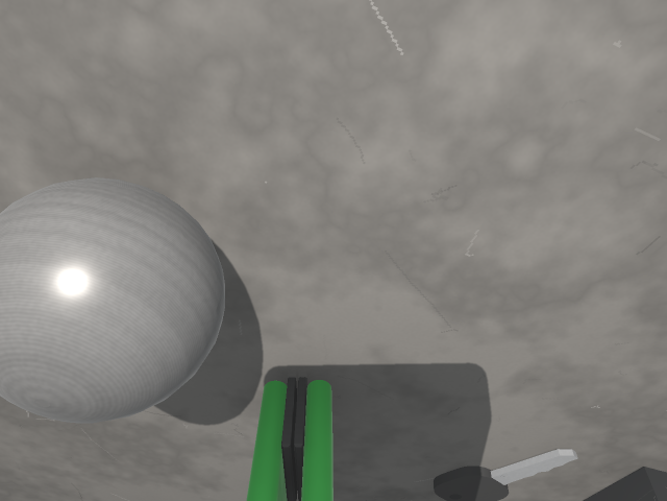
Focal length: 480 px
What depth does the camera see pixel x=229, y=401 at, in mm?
138

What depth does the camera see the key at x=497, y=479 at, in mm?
151

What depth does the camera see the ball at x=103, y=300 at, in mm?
64

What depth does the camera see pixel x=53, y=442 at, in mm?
163

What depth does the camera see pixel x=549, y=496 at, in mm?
162

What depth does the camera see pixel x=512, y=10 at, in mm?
67

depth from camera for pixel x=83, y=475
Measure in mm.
179

